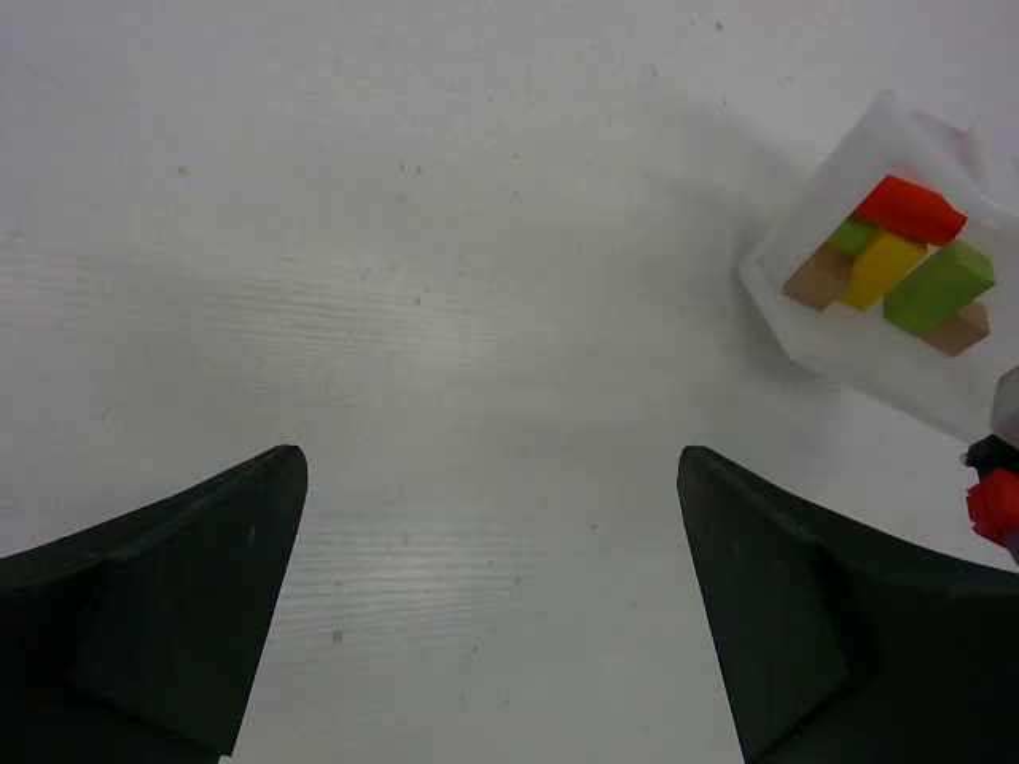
approx. length of the yellow block @ (x=889, y=255): 45 millimetres
the tan cube @ (x=822, y=279) camera distance: 333 millimetres
distance the lime green block @ (x=851, y=237) to the yellow block @ (x=889, y=255): 22 millimetres
